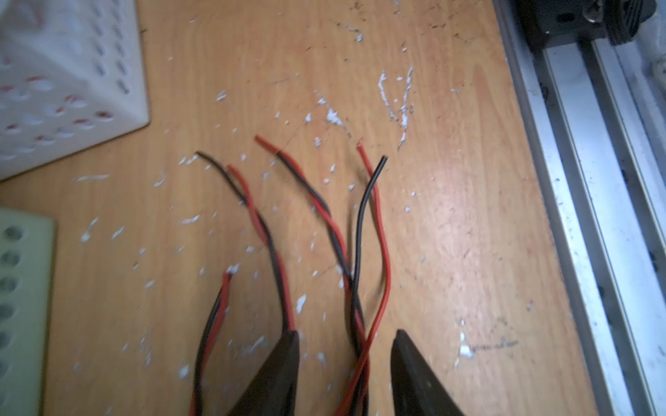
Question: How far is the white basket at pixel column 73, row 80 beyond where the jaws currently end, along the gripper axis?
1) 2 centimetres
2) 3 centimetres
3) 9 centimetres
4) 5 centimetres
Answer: 3

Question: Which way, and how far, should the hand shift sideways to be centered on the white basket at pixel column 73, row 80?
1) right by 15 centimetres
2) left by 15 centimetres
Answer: 2

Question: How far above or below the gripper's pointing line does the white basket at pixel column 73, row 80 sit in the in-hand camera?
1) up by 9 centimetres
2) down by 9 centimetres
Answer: 1

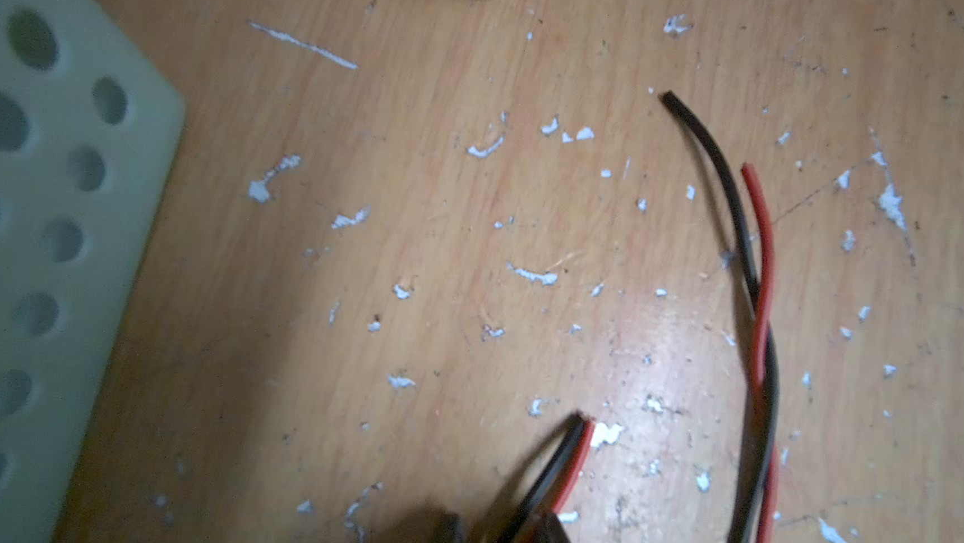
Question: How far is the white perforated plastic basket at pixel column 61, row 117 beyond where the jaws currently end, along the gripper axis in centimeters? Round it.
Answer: 2 centimetres

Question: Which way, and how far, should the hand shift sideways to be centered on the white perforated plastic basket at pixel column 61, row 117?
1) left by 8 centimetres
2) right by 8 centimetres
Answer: 1

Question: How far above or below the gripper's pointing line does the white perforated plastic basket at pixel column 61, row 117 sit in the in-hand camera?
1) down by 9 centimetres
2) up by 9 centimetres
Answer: 2

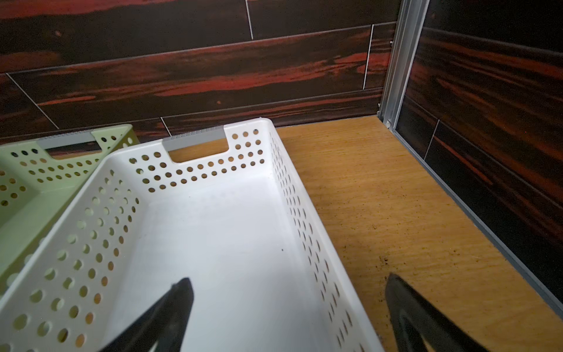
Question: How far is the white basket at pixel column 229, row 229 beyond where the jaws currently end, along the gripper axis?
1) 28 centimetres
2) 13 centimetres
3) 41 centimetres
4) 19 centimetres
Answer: 2

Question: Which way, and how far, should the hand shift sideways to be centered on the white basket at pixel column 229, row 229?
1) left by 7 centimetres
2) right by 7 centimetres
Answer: 1

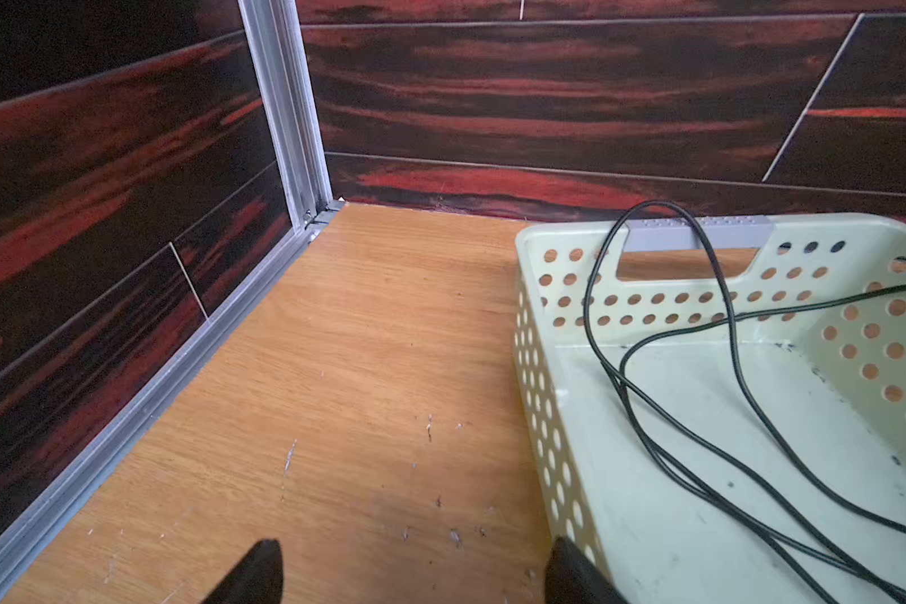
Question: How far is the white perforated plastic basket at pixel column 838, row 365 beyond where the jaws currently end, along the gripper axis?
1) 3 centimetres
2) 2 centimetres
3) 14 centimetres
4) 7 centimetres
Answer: 3

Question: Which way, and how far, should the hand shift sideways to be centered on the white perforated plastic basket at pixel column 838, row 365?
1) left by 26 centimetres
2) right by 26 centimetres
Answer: 2

